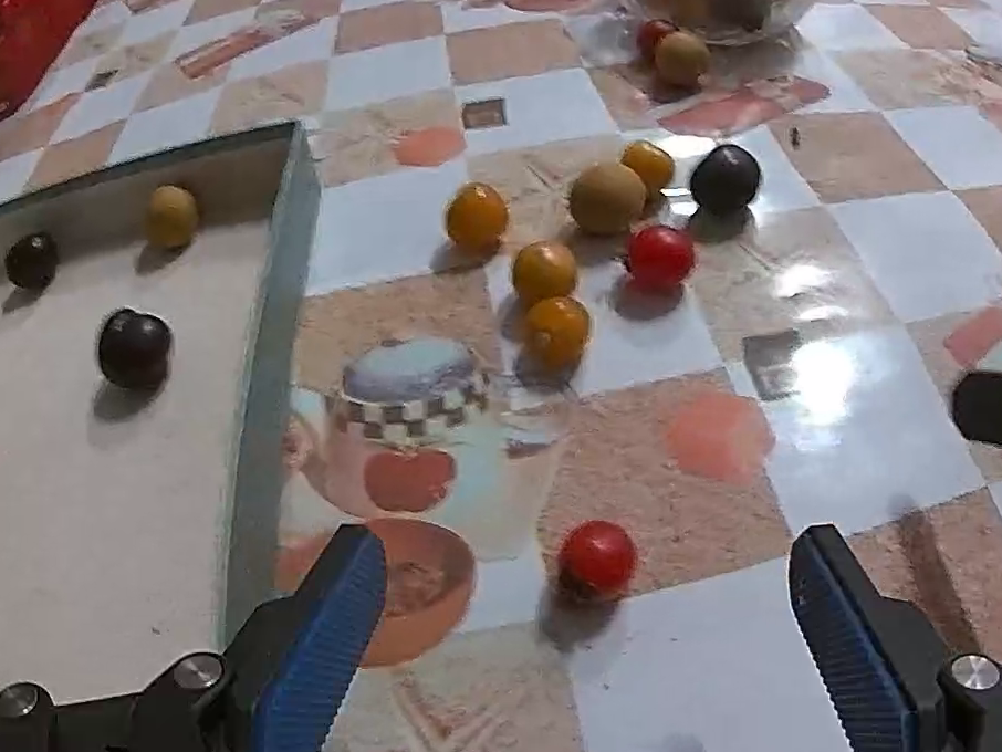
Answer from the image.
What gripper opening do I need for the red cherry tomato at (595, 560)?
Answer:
0.7 in
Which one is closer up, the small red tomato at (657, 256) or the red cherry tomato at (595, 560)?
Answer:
the red cherry tomato
